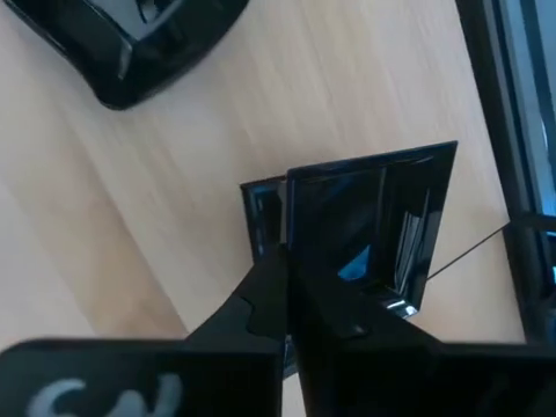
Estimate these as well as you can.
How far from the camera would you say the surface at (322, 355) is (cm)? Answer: roughly 7.3 cm
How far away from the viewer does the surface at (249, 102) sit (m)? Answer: roughly 0.192 m
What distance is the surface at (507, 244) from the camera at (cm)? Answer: roughly 27.9 cm
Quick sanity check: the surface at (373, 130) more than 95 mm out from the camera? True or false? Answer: true
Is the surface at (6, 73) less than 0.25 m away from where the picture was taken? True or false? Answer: true
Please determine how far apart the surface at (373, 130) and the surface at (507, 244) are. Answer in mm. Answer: roughly 138 mm
